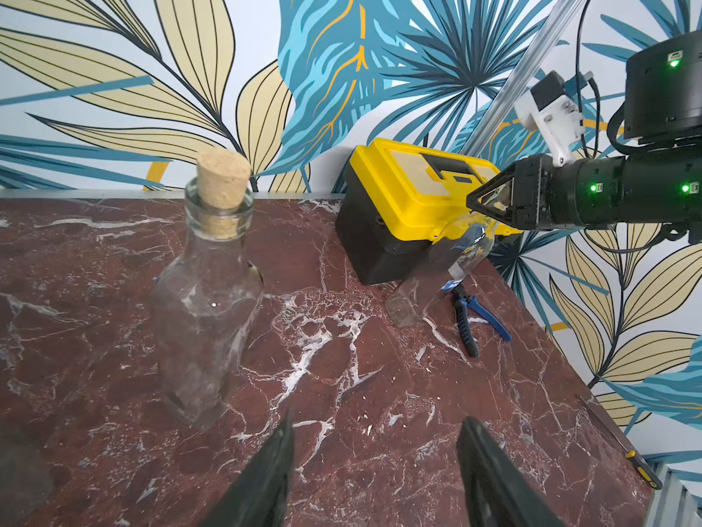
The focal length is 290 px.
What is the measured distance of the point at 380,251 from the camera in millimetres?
442

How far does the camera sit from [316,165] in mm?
601

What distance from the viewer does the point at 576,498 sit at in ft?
1.352

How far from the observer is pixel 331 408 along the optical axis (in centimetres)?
36.8

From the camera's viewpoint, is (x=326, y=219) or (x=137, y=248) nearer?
(x=137, y=248)

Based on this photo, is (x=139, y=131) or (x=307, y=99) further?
(x=307, y=99)

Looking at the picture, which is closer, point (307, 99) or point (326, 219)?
point (307, 99)

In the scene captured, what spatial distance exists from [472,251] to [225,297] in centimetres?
31.5

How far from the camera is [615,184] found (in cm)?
23.8

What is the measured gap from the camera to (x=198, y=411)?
0.295 meters

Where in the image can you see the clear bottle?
(440, 268)

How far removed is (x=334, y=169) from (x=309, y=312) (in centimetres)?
32.0

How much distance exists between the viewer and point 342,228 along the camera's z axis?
0.541m

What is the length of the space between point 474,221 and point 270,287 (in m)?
0.299

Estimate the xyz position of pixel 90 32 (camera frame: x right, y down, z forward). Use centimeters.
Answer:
(-27.5, -23.0, 34.0)

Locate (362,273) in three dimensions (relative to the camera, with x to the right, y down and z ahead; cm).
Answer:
(2.1, 1.6, 50.5)

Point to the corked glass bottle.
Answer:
(208,309)

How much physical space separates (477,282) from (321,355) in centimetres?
41.5

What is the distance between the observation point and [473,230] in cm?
37.4
